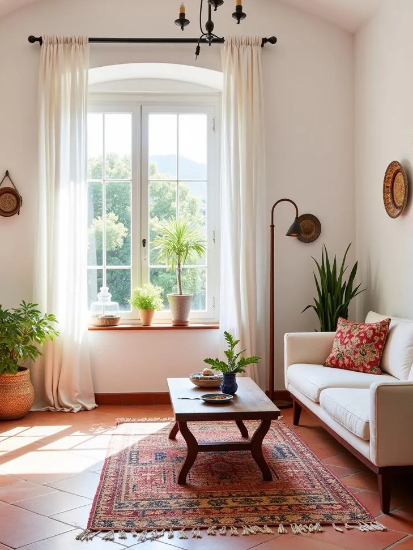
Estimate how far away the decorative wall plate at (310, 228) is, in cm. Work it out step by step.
Endpoints: (309, 213), (309, 243)
Actual size ≈ 25.8 cm
Apparent size = 243 - 213 = 30 px
Focal length ≈ 630 px
Depth = focal length * actual size / apparent size = 630 * 25.8 / 30 = 541.8 cm
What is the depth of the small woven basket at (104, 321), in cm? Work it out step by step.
Endpoints: (91, 321), (119, 321)
Actual size ≈ 23.6 cm
Apparent size = 119 - 91 = 28 px
Depth = focal length * actual size / apparent size = 630 * 23.6 / 28 = 531.0 cm
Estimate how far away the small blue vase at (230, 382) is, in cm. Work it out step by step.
Endpoints: (229, 373), (229, 395)
Actual size ≈ 12.8 cm
Apparent size = 395 - 373 = 22 px
Depth = focal length * actual size / apparent size = 630 * 12.8 / 22 = 366.5 cm
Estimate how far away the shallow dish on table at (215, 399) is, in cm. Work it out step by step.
Endpoints: (200, 398), (233, 398)
Actual size ≈ 18.4 cm
Apparent size = 233 - 200 = 33 px
Depth = focal length * actual size / apparent size = 630 * 18.4 / 33 = 351.3 cm
